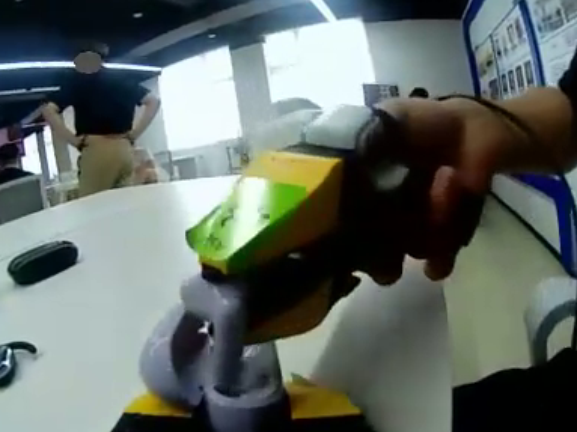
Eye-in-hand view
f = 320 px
Q1. Give the depth of the spot at (x=163, y=133) relative to the camera.
A1. Maybe 5.53 m.

Q2. Find the depth of the spot at (x=128, y=206).
A2. 0.63 m, roughly.

Q3. What's the distance to the spot at (x=410, y=26) from the camera position?
A3. Somewhere near 3.71 m.

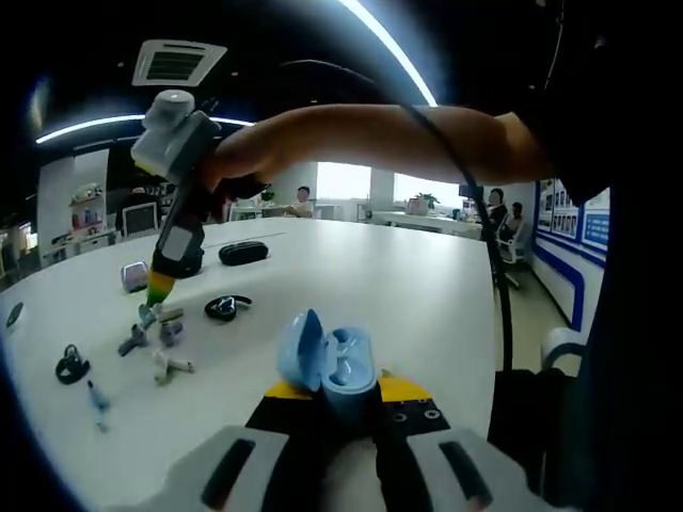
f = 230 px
Q4. Give the depth of the spot at (x=255, y=211) relative to the camera.
A4. Maybe 3.64 m.

Q5. Find the depth of the spot at (x=413, y=325).
A5. 0.19 m, roughly.

Q6. What's the distance to the spot at (x=251, y=347) from the camera position?
A6. Somewhere near 0.15 m.

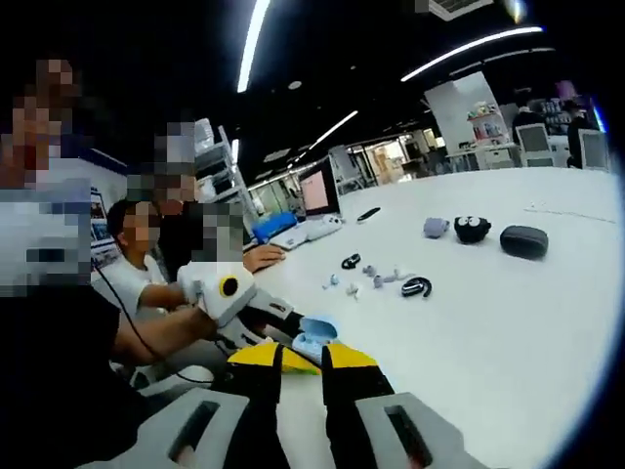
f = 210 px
Q7. Give the depth of the spot at (x=446, y=259) relative to the camera.
A7. Maybe 0.27 m.

Q8. Find the depth of the spot at (x=427, y=135).
A8. 4.35 m, roughly.

Q9. What's the distance to the spot at (x=271, y=92) from the camera position?
A9. Somewhere near 2.60 m.

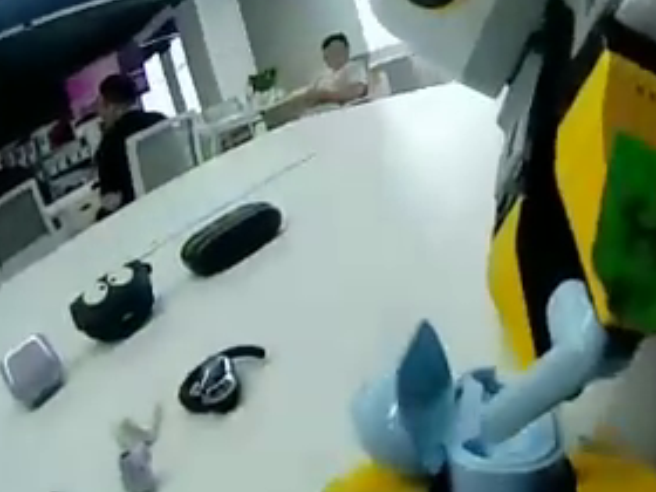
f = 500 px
Q10. Give the depth of the spot at (x=429, y=413) relative to the camera.
A10. Maybe 0.10 m.

Q11. Find the depth of the spot at (x=144, y=394).
A11. 0.25 m, roughly.

Q12. What's the distance to the spot at (x=120, y=188) from the camera position?
A12. Somewhere near 2.15 m.

